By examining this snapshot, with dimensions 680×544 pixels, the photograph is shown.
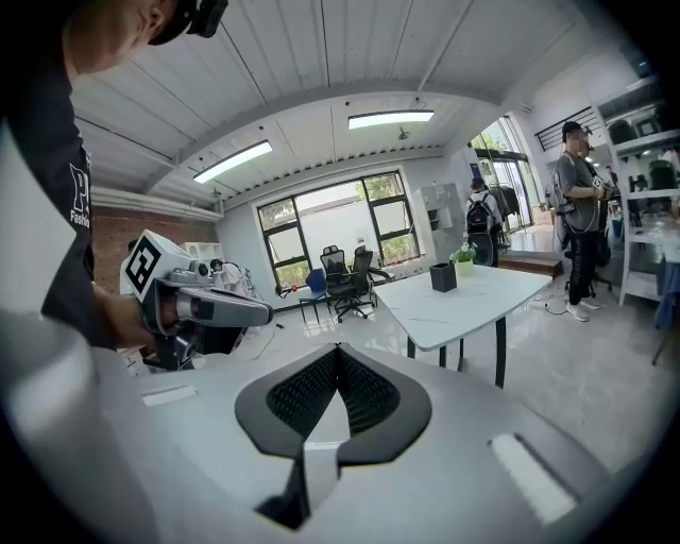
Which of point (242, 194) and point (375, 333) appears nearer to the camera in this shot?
point (375, 333)

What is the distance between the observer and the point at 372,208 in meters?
3.565

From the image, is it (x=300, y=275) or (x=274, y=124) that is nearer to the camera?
(x=274, y=124)

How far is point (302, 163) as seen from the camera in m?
2.813

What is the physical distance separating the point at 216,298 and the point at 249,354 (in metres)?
2.376

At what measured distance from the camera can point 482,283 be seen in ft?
2.014

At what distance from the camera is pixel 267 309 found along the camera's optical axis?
165 millimetres

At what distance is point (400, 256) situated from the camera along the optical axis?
12.209 ft

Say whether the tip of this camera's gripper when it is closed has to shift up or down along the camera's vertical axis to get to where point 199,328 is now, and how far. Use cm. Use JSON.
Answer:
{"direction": "down", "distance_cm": 2.6}

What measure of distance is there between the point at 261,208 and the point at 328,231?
1784mm

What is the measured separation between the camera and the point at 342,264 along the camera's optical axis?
3333 millimetres

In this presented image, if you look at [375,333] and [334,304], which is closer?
[375,333]

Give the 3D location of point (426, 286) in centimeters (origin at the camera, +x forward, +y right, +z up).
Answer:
(81.6, 47.5, -11.0)

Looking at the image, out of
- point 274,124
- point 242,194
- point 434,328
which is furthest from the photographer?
point 242,194

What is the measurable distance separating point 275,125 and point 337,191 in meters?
2.079

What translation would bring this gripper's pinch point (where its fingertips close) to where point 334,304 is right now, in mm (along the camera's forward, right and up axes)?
(3094, -119, -720)

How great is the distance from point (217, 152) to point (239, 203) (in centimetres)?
166.8

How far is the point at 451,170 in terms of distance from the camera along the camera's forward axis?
319.8cm

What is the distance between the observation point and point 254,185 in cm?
307.9

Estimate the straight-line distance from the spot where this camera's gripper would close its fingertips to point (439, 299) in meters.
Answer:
0.685

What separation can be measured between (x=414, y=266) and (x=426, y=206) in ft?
4.133

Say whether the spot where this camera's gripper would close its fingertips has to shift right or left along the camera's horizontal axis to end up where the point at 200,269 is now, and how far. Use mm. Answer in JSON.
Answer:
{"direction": "left", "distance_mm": 185}

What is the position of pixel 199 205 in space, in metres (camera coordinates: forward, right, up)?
(2.852, -3.249, 1.403)

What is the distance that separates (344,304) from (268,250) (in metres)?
2.316

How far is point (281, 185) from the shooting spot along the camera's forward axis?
10.425 feet

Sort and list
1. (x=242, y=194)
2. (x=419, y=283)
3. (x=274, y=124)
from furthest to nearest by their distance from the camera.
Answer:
(x=242, y=194) → (x=274, y=124) → (x=419, y=283)

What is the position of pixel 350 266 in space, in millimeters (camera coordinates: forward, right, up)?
(3544, 217, 7)
